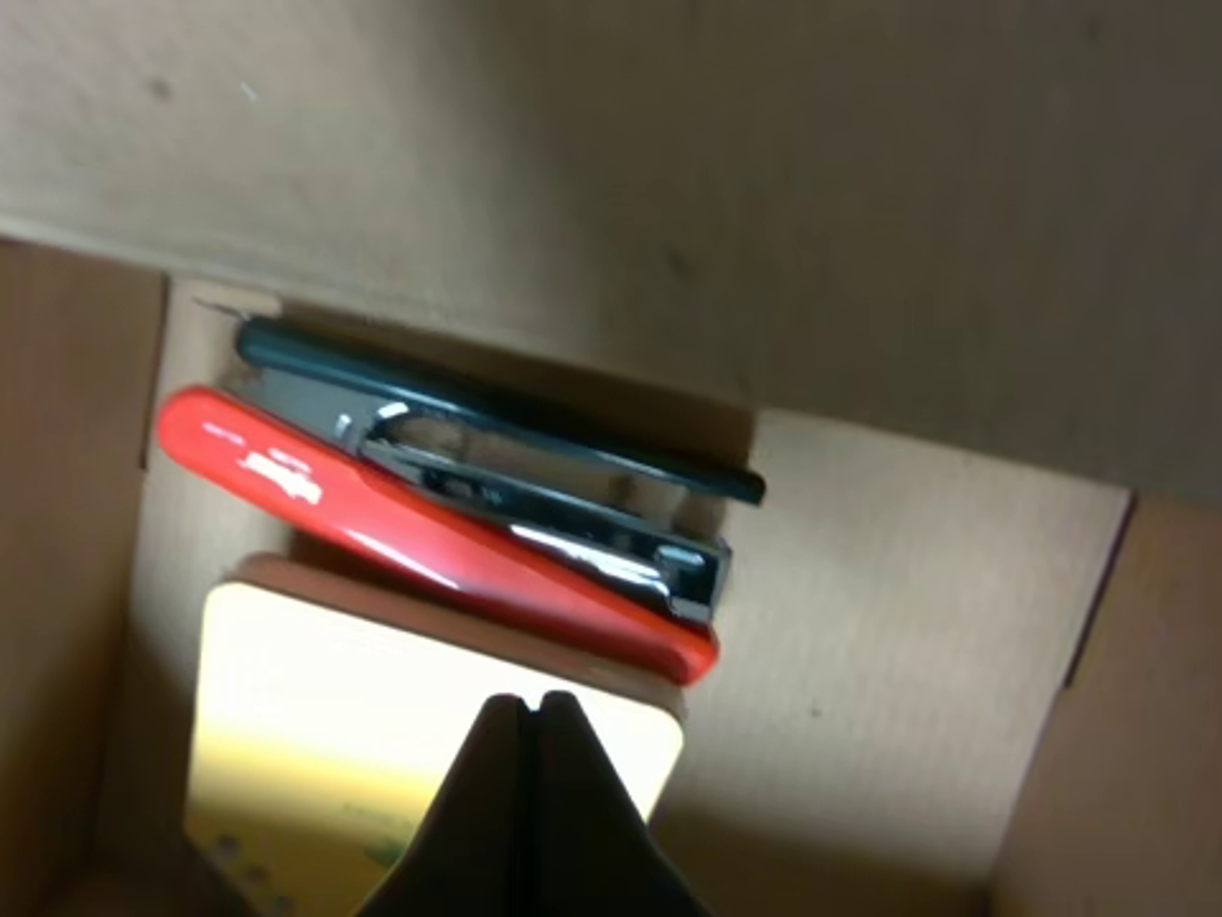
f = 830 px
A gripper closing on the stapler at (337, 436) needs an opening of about 1.3 inches.
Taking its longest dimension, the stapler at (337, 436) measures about 3.9 inches.
